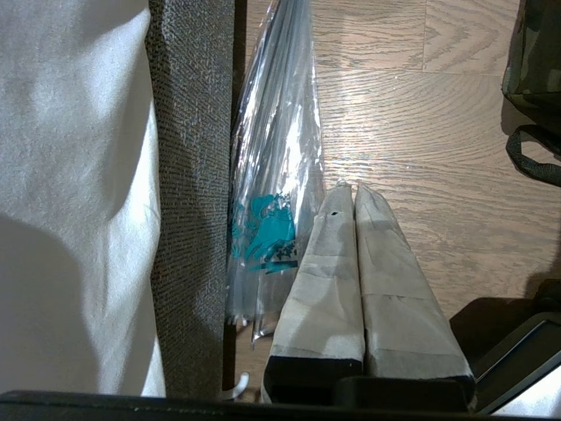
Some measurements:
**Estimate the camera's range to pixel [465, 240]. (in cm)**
About 54.0 cm

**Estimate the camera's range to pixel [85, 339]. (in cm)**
About 20.5 cm

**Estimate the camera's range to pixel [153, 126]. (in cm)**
About 24.3 cm

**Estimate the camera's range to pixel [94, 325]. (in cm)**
About 21.0 cm

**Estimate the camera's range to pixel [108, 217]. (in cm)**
About 21.7 cm

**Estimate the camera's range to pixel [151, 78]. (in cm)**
About 25.8 cm

